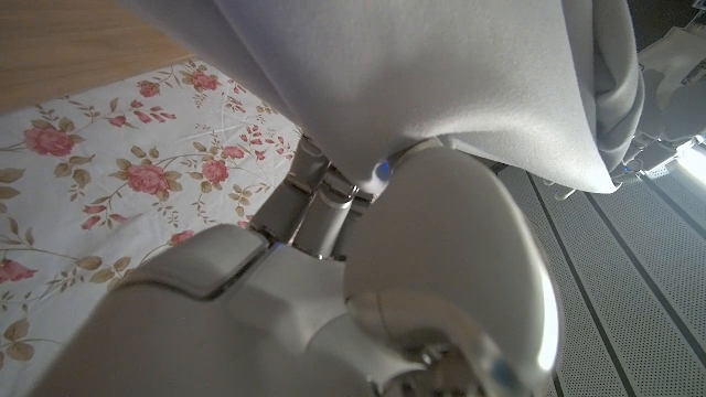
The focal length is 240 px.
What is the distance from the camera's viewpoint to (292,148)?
0.673 m

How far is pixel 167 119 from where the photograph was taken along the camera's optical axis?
0.487 meters

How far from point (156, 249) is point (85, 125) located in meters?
0.224

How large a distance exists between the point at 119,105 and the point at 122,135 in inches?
2.47

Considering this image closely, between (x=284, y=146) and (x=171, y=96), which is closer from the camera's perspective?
(x=171, y=96)

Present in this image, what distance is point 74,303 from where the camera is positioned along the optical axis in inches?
12.28

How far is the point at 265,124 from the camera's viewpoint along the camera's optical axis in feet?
2.127

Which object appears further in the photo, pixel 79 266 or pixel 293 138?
pixel 293 138

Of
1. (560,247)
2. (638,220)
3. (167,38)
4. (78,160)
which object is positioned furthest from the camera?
(560,247)

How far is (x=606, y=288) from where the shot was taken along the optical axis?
100.7cm

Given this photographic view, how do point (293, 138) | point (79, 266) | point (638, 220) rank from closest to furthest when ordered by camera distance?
1. point (79, 266)
2. point (293, 138)
3. point (638, 220)

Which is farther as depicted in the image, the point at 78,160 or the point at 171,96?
the point at 171,96

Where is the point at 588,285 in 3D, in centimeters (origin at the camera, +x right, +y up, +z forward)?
(99.8, -31.1, 105.8)

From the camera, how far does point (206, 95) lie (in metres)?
0.575

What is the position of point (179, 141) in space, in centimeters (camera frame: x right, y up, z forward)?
(-35.2, 12.0, 48.4)

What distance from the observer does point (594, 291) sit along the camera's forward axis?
103.2 centimetres

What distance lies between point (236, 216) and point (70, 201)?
0.723ft

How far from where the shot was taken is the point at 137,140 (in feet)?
1.436

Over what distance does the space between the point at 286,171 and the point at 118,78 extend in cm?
34.2

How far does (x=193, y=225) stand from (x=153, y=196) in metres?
0.074

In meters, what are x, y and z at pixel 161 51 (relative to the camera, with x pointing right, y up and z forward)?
(-0.401, 0.296, 0.503)

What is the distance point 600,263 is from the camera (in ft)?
3.522

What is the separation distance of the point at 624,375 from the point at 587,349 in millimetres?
115
